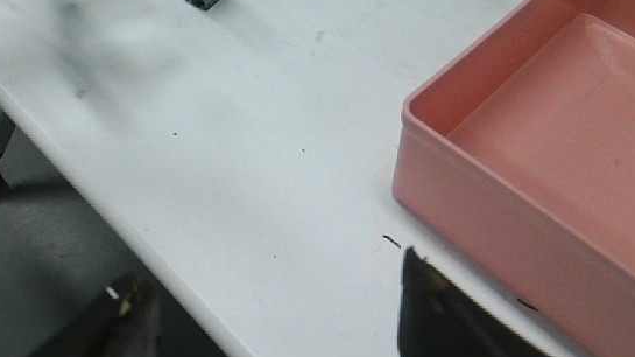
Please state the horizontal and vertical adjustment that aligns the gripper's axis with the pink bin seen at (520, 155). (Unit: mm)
It's 197 mm right and 90 mm down.
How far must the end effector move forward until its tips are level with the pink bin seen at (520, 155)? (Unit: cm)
That'd be 33.1 cm.
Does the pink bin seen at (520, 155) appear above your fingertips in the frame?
Yes.
